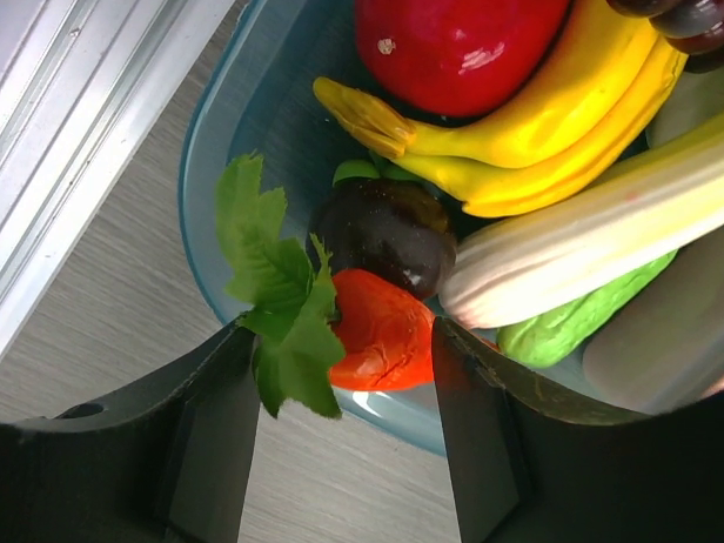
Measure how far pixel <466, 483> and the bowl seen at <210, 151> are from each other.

~11.6 centimeters

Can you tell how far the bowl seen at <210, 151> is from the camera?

~14.1 centimeters

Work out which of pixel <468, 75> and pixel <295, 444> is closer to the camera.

pixel <468, 75>

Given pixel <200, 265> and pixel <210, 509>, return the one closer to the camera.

pixel <210, 509>

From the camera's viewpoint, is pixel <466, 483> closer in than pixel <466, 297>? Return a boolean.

true

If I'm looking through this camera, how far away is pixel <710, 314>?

~22.1 centimeters

